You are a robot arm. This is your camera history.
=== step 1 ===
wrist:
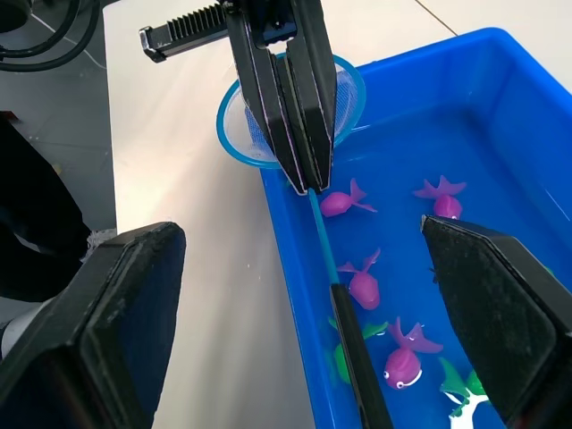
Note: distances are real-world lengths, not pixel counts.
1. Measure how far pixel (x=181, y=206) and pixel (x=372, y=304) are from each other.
Approx. 20cm.
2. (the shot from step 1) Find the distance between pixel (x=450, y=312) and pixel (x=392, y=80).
Approx. 22cm.
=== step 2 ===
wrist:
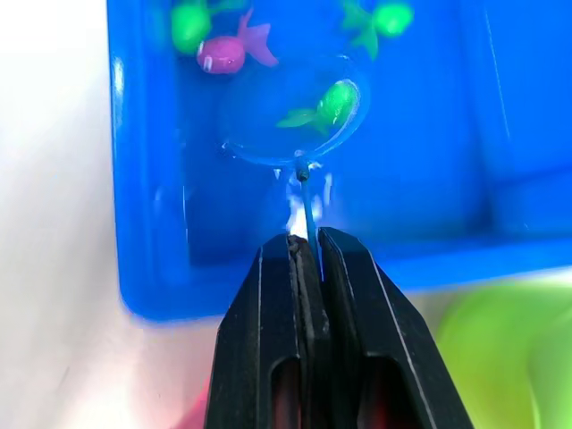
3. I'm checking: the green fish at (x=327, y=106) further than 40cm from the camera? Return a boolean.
False
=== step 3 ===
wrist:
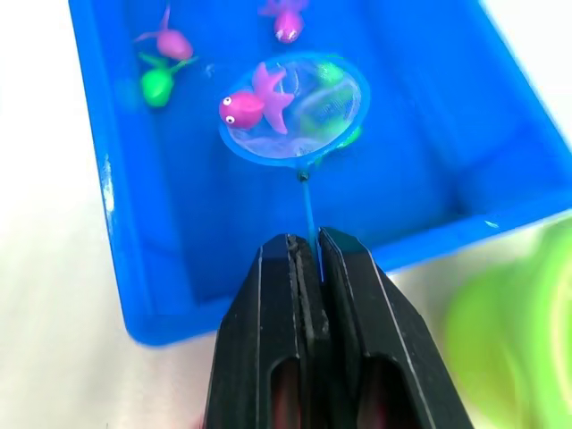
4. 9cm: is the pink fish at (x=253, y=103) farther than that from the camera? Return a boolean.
True
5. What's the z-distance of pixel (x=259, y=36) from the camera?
Approx. 24cm.
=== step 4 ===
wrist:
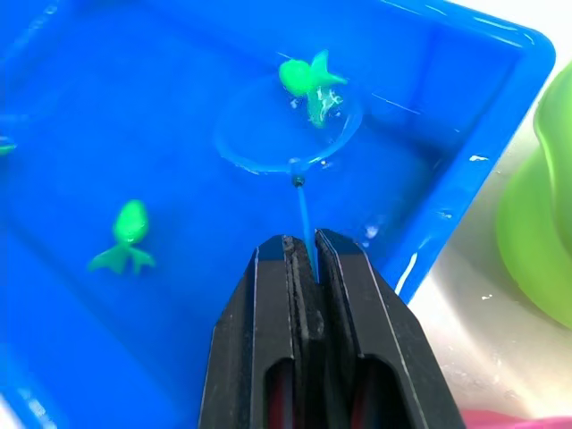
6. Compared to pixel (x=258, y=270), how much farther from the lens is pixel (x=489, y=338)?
Approx. 9cm.
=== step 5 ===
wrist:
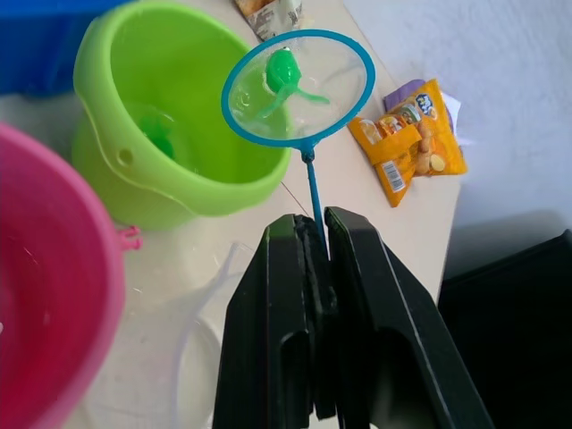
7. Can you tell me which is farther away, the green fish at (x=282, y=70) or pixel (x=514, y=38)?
Pixel (x=514, y=38).
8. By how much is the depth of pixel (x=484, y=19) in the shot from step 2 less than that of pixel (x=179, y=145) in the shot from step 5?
5cm.
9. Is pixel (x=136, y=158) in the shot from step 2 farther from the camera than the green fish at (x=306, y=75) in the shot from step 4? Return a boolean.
False
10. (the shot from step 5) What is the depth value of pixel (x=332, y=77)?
Approx. 17cm.
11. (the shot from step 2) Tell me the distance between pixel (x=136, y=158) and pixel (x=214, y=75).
Approx. 9cm.
